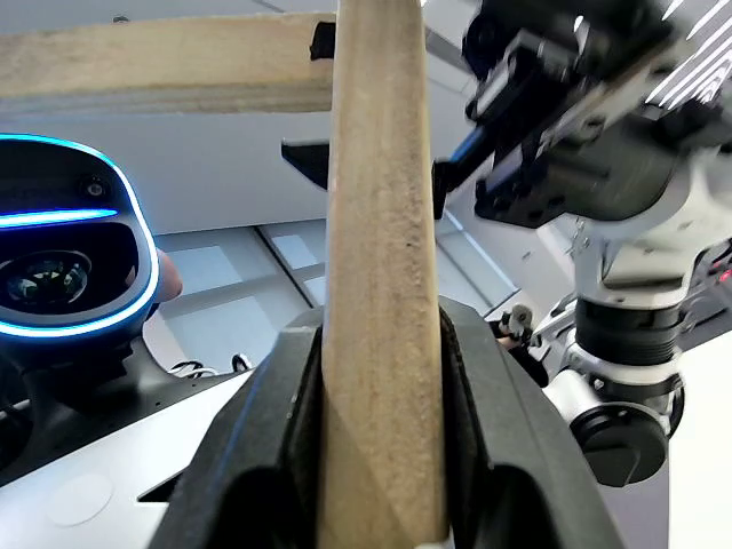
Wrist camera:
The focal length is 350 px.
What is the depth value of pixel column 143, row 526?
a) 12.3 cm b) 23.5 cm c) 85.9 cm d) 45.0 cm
a) 12.3 cm

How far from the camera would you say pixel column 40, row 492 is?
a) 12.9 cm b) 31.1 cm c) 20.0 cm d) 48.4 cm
a) 12.9 cm

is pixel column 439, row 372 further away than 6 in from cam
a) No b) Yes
a) No

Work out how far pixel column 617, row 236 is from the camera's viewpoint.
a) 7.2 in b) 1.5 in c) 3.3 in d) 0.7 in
a) 7.2 in

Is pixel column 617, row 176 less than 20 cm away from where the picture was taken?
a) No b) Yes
b) Yes

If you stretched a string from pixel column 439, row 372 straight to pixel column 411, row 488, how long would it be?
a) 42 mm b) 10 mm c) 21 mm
c) 21 mm

